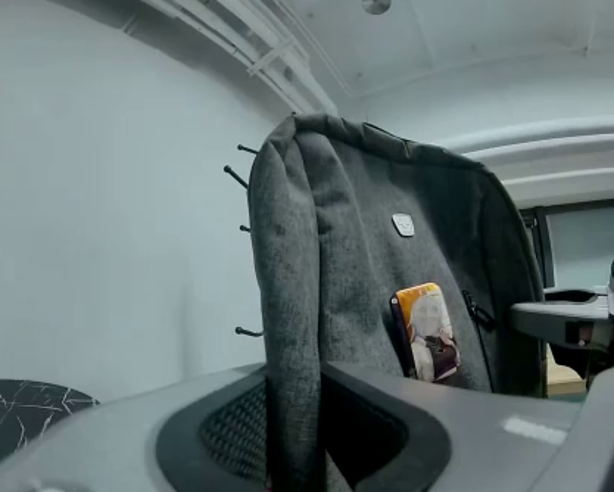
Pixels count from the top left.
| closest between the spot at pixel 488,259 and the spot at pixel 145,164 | the spot at pixel 488,259 |
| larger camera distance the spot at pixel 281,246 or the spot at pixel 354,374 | the spot at pixel 281,246 |
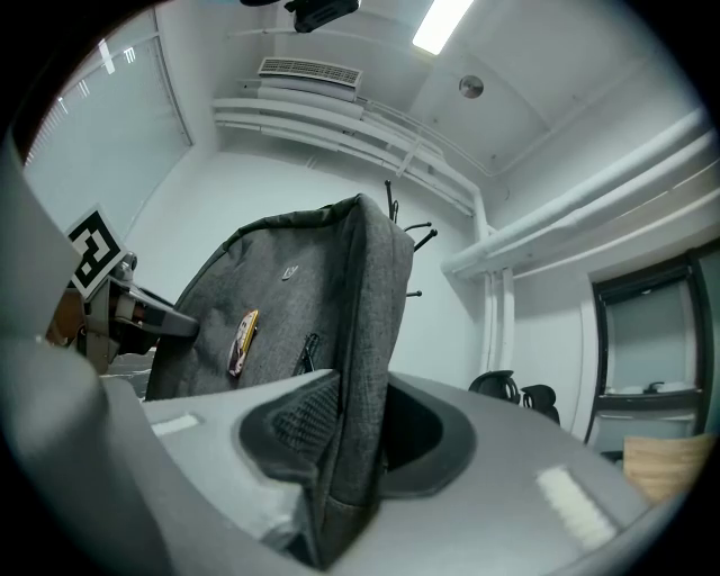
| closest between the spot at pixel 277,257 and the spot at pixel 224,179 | the spot at pixel 277,257 |
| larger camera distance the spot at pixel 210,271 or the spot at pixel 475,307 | the spot at pixel 475,307 |
